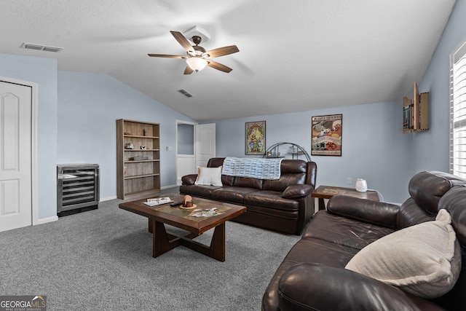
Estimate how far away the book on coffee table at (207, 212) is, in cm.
211.9
